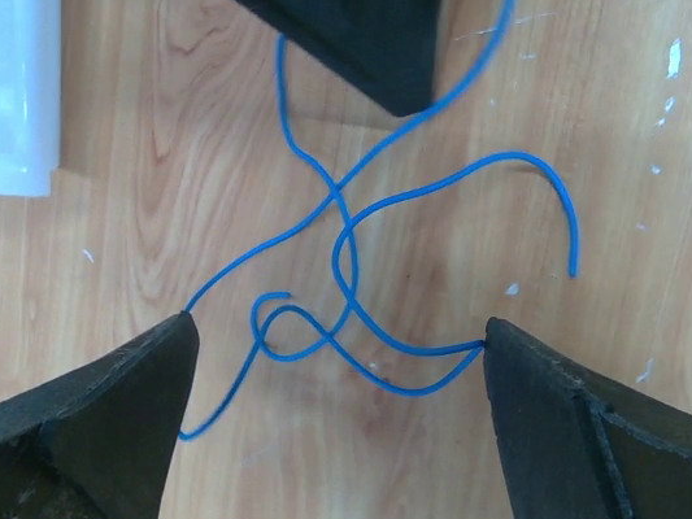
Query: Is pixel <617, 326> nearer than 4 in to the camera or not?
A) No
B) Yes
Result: A
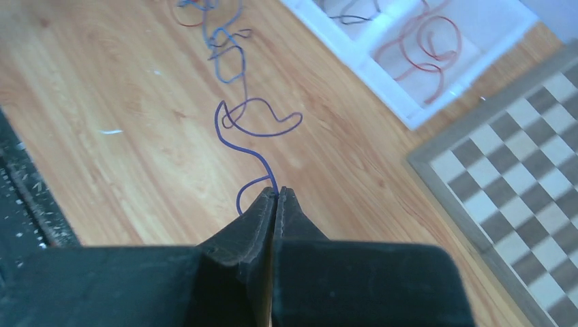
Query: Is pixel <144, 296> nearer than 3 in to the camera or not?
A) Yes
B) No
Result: A
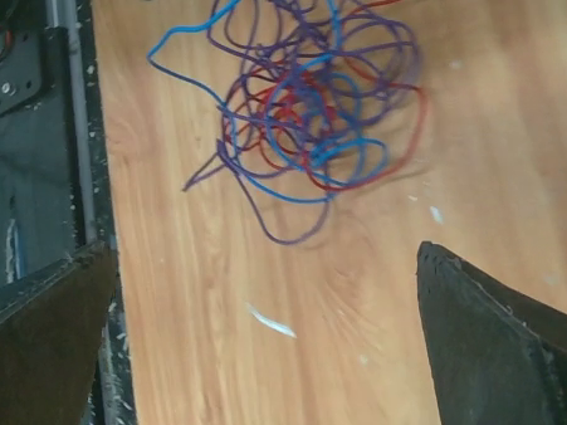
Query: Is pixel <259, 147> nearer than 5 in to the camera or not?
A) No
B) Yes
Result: A
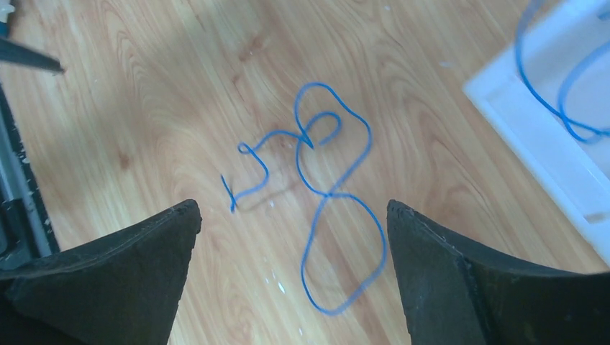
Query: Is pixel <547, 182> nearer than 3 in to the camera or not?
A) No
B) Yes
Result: A
